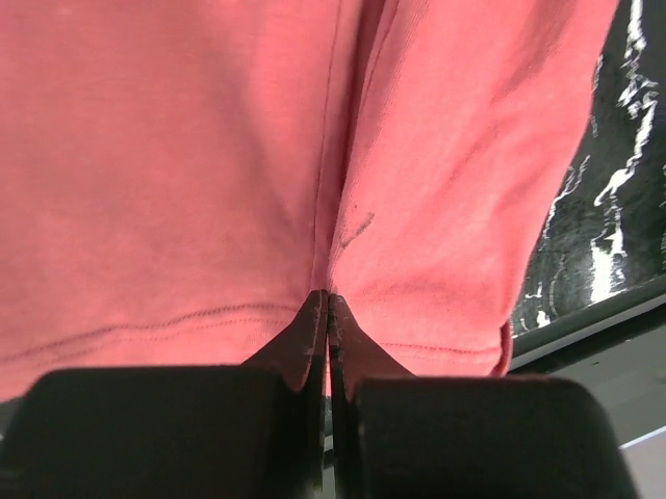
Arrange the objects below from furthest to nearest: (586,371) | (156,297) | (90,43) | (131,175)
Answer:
(586,371), (156,297), (131,175), (90,43)

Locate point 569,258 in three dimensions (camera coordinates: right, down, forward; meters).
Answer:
(0.125, 0.003, 0.214)

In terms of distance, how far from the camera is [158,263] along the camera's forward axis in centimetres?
15.5

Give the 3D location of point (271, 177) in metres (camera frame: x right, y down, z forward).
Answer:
(-0.023, -0.028, 0.150)

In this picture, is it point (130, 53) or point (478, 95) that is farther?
point (478, 95)

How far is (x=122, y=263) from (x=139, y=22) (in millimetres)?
83

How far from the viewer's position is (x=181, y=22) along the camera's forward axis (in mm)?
122

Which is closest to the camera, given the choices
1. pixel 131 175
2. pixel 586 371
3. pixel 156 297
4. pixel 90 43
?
pixel 90 43

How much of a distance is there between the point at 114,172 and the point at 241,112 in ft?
0.157

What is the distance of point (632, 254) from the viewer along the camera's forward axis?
0.224m

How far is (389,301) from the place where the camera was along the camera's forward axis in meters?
0.176

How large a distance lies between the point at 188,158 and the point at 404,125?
76 millimetres

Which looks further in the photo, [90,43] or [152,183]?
[152,183]

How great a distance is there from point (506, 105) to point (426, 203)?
48 millimetres

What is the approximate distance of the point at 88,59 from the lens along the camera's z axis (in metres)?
0.121

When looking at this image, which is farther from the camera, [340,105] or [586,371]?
[586,371]

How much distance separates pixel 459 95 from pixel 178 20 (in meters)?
0.096

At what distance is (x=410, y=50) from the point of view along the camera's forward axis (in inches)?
5.14

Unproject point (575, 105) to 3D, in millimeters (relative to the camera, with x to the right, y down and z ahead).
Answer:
(98, -60, 162)

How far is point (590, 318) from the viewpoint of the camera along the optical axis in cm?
24.7

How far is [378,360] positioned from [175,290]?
10.4cm

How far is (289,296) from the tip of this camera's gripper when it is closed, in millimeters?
30

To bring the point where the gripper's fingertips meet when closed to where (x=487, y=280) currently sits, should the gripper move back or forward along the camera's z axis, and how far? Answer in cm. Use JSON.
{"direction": "forward", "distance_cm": 3.6}

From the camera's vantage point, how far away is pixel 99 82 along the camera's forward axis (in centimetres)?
12.4

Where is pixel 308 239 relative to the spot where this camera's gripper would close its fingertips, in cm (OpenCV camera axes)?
(-0.9, -2.5, 1.5)

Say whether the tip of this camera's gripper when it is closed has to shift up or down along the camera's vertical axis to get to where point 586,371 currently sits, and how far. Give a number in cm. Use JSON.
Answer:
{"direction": "down", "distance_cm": 5.8}

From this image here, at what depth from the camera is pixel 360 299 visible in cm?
17.0
